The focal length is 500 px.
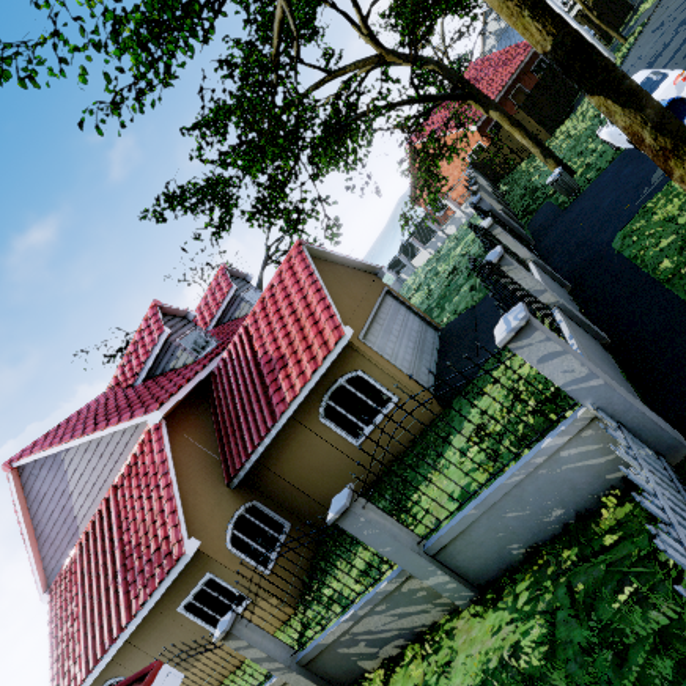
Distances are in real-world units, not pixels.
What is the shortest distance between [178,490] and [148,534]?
1514 mm

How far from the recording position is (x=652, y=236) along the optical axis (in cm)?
943

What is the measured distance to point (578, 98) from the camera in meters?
29.2

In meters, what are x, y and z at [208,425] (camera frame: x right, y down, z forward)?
(-4.34, 2.75, 16.62)

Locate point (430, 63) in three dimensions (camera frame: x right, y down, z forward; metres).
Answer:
(3.22, -10.03, 18.66)

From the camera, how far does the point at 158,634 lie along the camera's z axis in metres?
14.7

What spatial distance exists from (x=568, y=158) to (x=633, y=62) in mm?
6621

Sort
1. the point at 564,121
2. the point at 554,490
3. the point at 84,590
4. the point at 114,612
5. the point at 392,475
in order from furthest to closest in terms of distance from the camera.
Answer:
1. the point at 564,121
2. the point at 84,590
3. the point at 114,612
4. the point at 392,475
5. the point at 554,490

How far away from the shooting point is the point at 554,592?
5478mm

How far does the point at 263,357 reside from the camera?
1520 centimetres

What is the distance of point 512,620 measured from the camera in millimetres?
5765

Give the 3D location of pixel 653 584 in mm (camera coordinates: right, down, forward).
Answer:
(2973, 2314, 4500)

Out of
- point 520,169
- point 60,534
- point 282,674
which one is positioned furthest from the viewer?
point 520,169

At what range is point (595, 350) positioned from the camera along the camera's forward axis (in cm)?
738

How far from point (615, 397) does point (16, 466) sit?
1880cm

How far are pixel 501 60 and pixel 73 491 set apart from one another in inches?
1557

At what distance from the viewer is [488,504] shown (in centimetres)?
611

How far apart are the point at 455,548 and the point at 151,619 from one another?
38.7 feet

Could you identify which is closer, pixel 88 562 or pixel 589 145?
pixel 88 562

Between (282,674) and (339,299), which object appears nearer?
(282,674)

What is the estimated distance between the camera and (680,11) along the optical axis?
20.7m

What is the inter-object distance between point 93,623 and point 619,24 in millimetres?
41719

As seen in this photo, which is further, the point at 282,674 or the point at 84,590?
the point at 84,590
